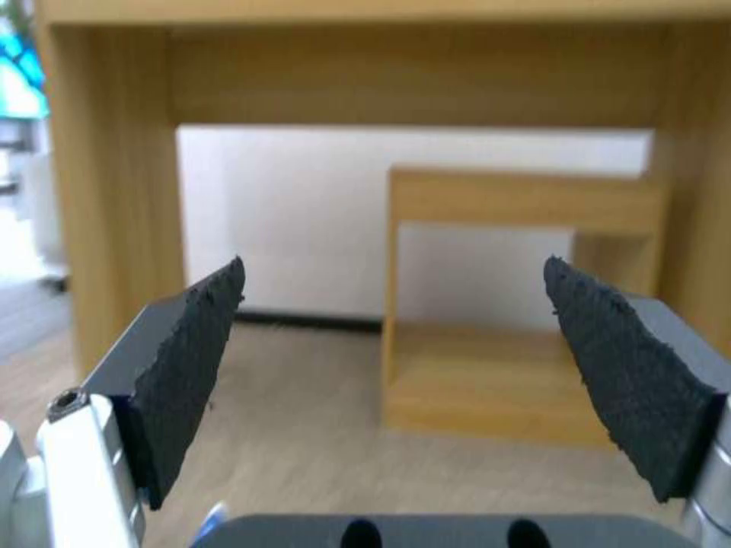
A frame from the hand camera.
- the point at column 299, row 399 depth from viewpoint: 101.7 centimetres
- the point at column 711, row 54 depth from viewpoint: 74.9 centimetres
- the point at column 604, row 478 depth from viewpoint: 78.2 centimetres
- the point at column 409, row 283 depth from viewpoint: 135.1 centimetres
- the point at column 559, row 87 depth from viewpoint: 91.2 centimetres
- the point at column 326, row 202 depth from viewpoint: 134.2 centimetres
